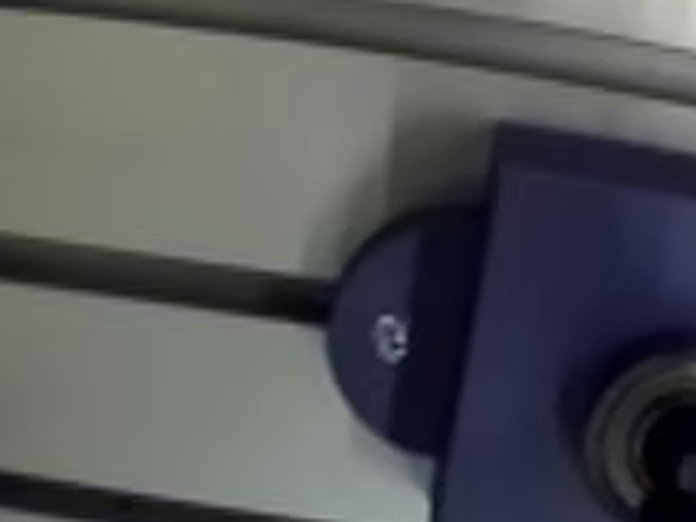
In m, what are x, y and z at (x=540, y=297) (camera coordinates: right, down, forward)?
(0.029, 0.005, 0.189)

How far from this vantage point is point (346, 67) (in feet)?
0.673

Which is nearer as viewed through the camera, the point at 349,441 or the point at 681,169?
the point at 681,169

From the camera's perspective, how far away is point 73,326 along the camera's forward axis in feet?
0.747

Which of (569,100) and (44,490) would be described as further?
(44,490)

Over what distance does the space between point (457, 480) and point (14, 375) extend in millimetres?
88

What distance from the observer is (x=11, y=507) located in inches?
9.67

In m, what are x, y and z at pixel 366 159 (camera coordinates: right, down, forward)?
(0.003, -0.017, 0.211)

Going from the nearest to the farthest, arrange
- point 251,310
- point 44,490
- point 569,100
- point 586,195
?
point 586,195 < point 569,100 < point 251,310 < point 44,490

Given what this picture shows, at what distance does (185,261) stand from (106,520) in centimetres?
5.7

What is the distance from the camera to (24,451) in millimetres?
239

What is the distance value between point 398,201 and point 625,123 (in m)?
0.040

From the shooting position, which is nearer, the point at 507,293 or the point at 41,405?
the point at 507,293

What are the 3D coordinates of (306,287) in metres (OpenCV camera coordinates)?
(-0.007, 0.005, 0.228)

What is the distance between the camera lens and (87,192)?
0.217 metres

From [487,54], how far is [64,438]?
0.107 meters

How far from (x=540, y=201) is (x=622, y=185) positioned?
1.3cm

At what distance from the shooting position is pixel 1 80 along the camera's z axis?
210 millimetres

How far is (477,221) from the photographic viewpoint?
0.663ft

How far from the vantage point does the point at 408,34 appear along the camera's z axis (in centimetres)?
20.9

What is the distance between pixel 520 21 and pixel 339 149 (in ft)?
0.120

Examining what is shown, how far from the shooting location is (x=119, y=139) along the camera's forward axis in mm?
213

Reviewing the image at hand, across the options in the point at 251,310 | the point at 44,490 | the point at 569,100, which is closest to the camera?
the point at 569,100
